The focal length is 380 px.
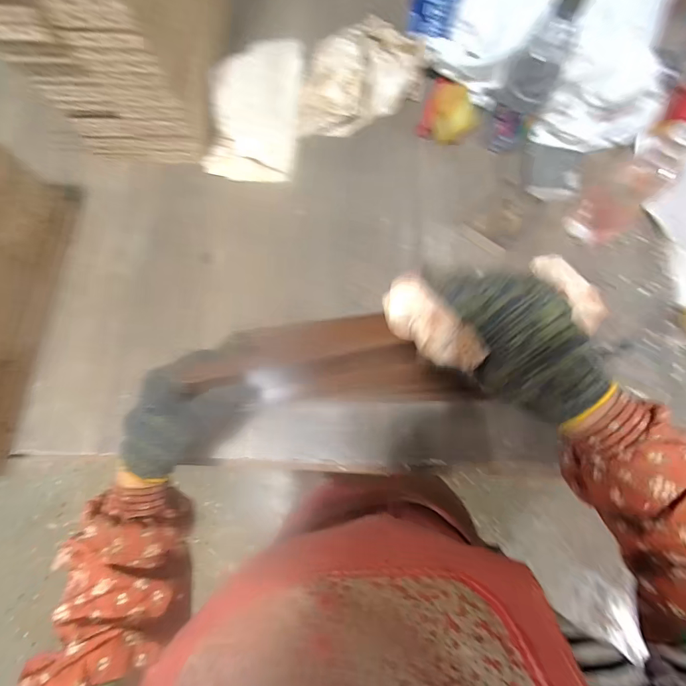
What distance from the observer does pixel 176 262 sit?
50.4 cm

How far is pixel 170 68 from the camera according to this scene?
1.391 feet

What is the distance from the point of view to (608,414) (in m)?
0.28

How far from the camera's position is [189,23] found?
0.46 metres

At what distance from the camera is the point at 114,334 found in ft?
1.55

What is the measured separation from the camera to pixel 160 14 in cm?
39.1

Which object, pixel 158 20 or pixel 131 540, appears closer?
pixel 131 540

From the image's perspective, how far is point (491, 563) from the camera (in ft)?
0.92

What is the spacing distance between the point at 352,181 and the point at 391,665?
520mm

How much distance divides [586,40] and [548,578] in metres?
1.38

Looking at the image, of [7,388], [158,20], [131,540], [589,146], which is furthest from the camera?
[589,146]

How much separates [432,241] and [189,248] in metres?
0.33

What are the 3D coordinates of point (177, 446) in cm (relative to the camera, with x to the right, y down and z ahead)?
(-15.1, 9.3, 34.2)

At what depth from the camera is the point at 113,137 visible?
496 mm

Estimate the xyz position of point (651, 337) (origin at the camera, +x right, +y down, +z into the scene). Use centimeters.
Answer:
(39.0, -0.8, 48.9)

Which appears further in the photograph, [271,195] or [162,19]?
[271,195]

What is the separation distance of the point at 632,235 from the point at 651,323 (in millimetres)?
129

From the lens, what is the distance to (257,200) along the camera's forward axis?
0.54m

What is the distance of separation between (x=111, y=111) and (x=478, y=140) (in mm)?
506

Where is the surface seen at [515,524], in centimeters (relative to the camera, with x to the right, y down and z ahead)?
(57.0, 59.9, 128.6)

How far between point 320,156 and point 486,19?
0.34 m

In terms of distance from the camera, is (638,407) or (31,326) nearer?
(638,407)

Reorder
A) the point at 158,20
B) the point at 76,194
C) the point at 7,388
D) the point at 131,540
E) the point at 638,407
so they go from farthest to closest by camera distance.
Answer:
the point at 76,194, the point at 7,388, the point at 158,20, the point at 131,540, the point at 638,407
